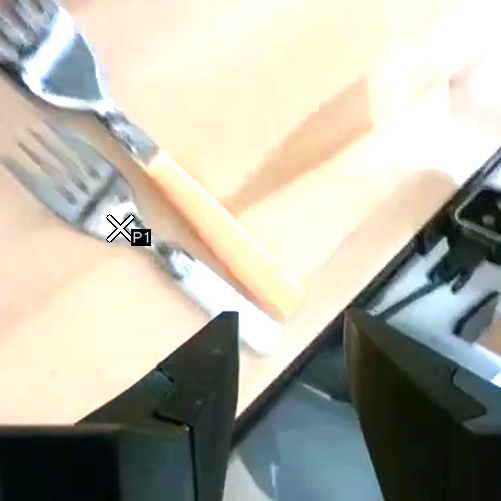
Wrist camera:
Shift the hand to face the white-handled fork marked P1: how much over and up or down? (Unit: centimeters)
6.1 centimetres to the left, then 0.7 centimetres up

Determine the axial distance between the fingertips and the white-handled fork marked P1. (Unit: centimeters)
6.5 centimetres

